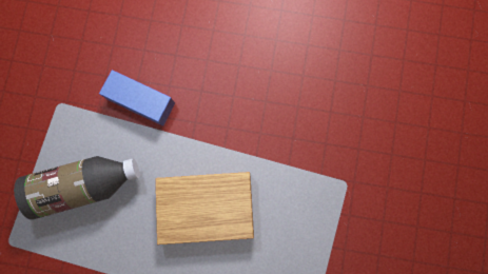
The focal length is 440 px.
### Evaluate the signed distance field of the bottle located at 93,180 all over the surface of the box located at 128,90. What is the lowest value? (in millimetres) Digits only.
64

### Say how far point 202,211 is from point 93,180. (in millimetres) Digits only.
156

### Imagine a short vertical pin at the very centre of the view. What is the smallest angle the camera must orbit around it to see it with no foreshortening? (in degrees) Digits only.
79

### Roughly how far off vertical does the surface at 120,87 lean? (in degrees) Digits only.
90

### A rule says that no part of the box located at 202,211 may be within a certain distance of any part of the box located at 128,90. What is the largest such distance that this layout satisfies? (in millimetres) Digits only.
83

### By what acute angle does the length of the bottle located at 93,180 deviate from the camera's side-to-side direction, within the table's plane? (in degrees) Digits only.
15

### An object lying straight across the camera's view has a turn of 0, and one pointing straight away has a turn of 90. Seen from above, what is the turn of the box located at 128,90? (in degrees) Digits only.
26

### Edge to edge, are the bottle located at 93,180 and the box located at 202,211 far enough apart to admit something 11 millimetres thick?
Yes.

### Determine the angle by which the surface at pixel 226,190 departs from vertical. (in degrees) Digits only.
90

